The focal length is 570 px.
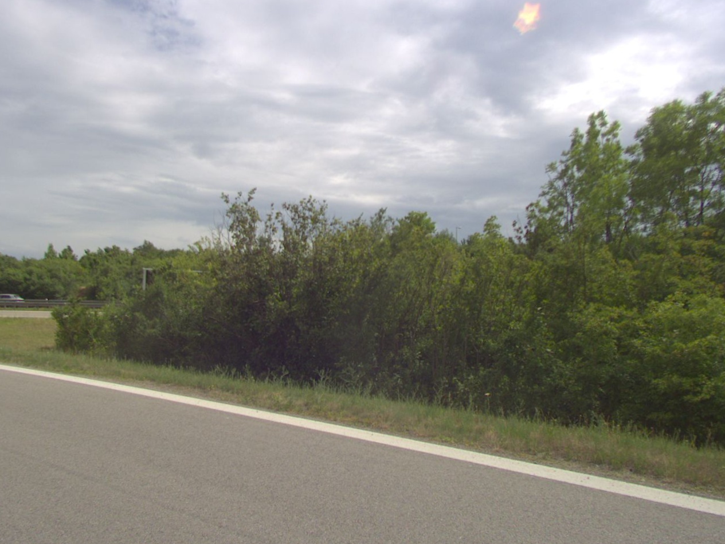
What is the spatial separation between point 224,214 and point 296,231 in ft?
6.40

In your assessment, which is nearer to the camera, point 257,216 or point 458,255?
point 458,255

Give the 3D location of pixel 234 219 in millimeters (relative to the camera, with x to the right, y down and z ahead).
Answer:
(-3359, -1344, 14744)

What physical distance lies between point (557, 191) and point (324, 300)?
27.8ft

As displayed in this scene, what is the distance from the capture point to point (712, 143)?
15.4m

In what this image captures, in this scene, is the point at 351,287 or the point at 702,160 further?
the point at 702,160

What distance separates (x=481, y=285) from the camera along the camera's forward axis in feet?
50.6

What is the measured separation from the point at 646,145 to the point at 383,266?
8.68 m

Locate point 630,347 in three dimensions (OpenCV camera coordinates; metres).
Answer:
(5.20, 1.44, 11.84)

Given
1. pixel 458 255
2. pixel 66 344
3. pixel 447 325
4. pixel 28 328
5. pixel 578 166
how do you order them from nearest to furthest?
1. pixel 447 325
2. pixel 458 255
3. pixel 578 166
4. pixel 66 344
5. pixel 28 328

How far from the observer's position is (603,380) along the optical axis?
34.0 feet

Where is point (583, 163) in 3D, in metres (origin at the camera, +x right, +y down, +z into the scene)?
(6.39, -3.08, 17.65)

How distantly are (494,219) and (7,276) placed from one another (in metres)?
65.7

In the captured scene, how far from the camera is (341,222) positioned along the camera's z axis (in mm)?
14894

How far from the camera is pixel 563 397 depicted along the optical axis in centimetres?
1106

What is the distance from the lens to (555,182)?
19.3 meters

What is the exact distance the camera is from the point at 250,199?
1593 centimetres

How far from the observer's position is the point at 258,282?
47.8ft

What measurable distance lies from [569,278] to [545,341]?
1.37 m

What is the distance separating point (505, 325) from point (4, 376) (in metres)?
10.2

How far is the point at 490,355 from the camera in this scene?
1291cm

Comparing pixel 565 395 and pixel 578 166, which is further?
pixel 578 166

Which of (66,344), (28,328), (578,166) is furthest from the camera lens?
(28,328)
